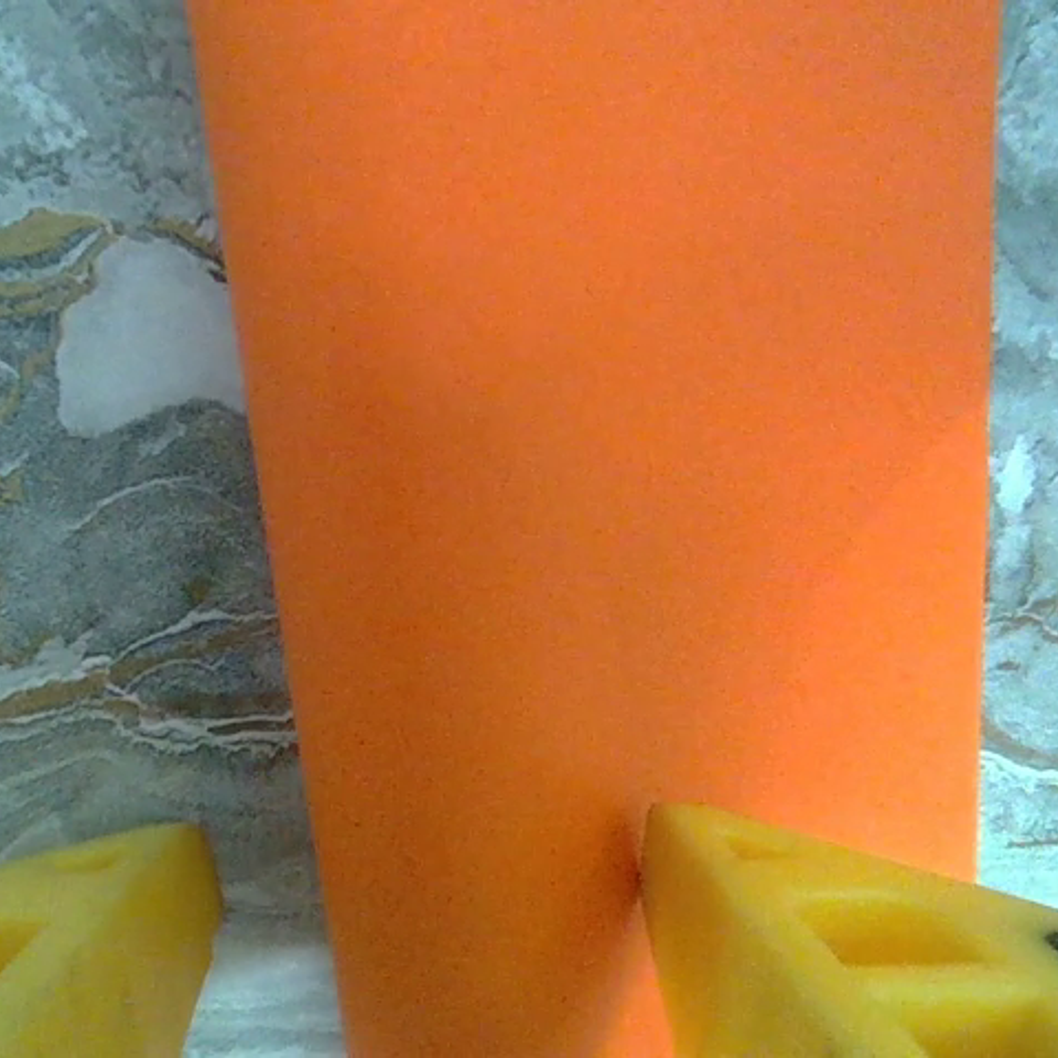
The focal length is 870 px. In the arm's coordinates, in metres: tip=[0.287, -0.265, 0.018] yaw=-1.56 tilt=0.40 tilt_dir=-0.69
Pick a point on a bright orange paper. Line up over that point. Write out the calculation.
Bright orange paper: at (613, 285)
Where the gripper would land: (413, 855)
Error right in the image ~ 0.018 m
Error up in the image ~ 0.059 m
Image right, in the arm's axes = (cos(yaw), sin(yaw)) = (cos(-1.56), sin(-1.56)) = (0.011, -1.000)
Image up, in the arm's axes = (-sin(yaw), cos(yaw)) = (1.000, 0.011)
Move = error right * image right + error up * image up = 0.018 * (0.011, -1.000) + 0.059 * (1.000, 0.011) = (0.059, -0.017) m
New position = tip + move = (0.287, -0.265) + (0.059, -0.017) = (0.346, -0.282) m
Length of the move = sqrt(0.059**2 + (-0.017)**2) = 0.061 m
Lined up before moving (within 0.02 m)? 0.061 >= 0.02, so no
